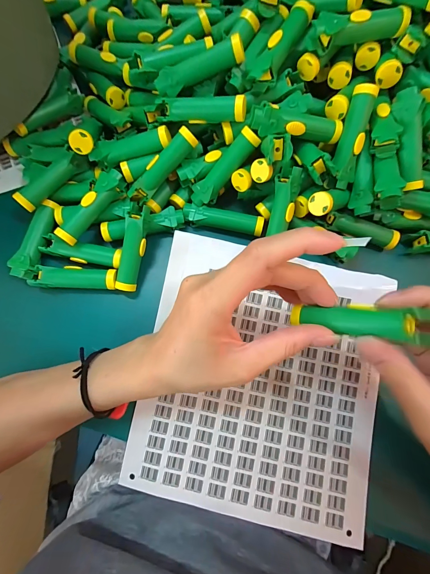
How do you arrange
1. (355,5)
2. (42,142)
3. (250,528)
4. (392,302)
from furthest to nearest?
1. (250,528)
2. (42,142)
3. (355,5)
4. (392,302)

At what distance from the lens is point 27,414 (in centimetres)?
21.0

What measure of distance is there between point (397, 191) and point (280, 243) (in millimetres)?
153

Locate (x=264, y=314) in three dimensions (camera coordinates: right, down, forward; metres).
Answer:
(0.047, 0.026, 0.263)

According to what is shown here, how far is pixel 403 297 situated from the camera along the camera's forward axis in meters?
0.16

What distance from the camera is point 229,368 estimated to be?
16.9 centimetres

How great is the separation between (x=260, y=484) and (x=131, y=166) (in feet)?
1.02

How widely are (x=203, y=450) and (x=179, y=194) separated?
0.795ft

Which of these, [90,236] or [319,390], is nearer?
[319,390]

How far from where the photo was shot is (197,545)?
11.98 inches

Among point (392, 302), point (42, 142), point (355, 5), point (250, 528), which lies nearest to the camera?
point (392, 302)

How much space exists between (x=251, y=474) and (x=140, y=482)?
0.10 metres

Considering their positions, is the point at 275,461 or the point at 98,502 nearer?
the point at 275,461

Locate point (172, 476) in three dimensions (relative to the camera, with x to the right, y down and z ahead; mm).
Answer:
(-37, 164, 241)

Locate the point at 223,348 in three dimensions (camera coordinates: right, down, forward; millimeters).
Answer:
(5, 37, 167)

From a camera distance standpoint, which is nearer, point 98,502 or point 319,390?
point 319,390

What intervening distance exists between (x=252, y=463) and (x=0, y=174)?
0.38 metres

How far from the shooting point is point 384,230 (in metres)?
0.27

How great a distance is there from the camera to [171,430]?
9.71 inches

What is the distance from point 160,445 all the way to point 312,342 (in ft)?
0.55

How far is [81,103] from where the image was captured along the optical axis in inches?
12.09

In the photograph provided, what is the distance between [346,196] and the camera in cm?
26.0

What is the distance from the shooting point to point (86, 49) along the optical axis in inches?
11.48
